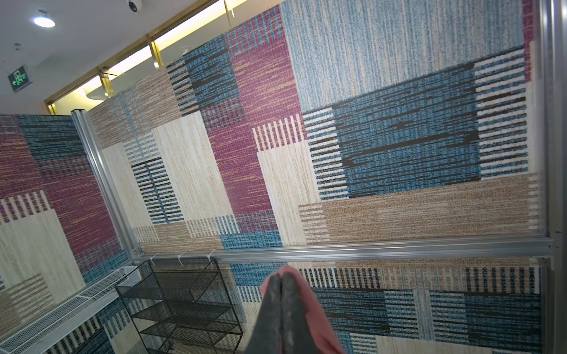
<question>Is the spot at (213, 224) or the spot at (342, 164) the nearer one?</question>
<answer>The spot at (342, 164).</answer>
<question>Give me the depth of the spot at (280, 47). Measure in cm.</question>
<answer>44.3 centimeters.</answer>
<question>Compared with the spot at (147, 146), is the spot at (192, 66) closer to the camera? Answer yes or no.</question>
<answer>Yes.</answer>
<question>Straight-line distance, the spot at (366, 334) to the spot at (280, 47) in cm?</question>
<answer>75.5 centimeters.</answer>
